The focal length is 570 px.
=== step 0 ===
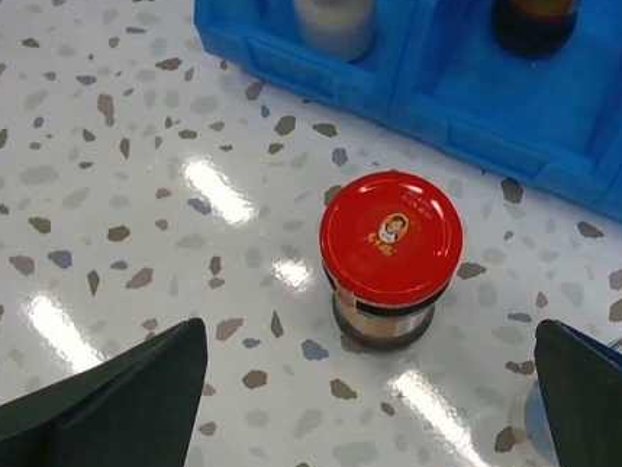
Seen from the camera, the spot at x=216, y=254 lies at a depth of 409 mm.
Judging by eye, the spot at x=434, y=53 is 389 mm from the camera.
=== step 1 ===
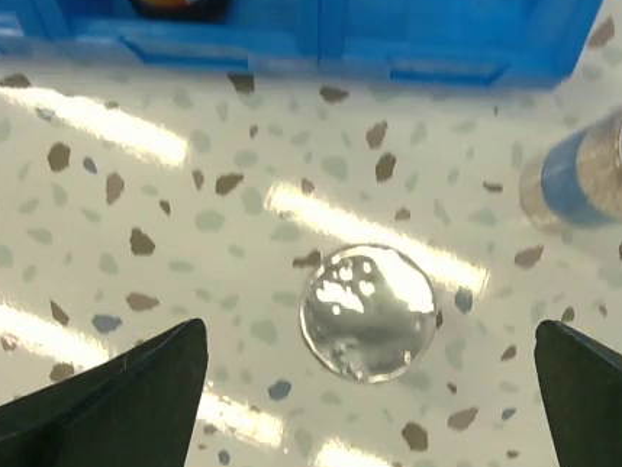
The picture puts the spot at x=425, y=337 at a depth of 230 mm.
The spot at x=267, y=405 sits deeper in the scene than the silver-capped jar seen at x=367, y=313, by 146 mm.
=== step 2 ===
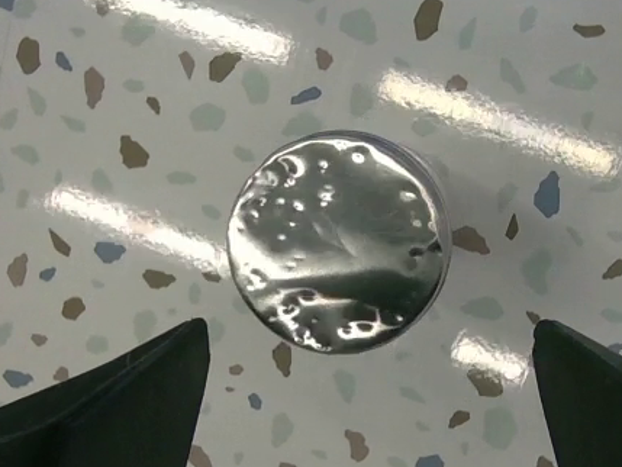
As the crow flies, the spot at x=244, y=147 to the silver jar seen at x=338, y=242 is 174 mm.
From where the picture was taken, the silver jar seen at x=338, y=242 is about 143 mm away.
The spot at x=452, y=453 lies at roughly 295 mm from the camera.
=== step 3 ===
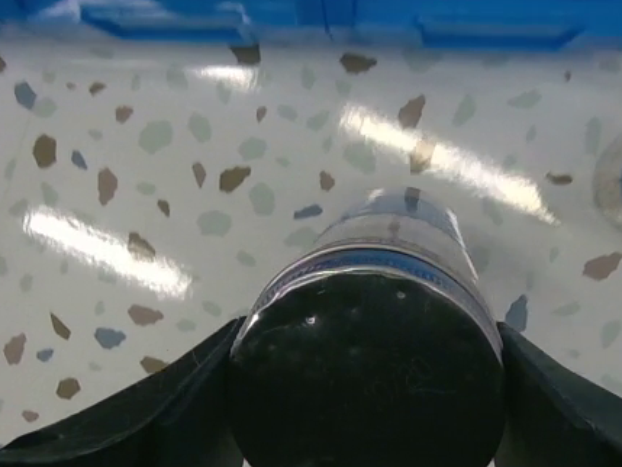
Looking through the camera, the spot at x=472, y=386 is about 109 mm away.
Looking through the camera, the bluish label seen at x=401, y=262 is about 118 mm away.
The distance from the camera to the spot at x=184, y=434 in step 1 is 135 mm.
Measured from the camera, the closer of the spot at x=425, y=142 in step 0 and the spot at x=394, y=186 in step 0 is the spot at x=394, y=186 in step 0.
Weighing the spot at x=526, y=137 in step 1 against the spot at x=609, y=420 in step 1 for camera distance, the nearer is the spot at x=609, y=420 in step 1.
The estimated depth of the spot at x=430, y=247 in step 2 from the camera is 137 mm.
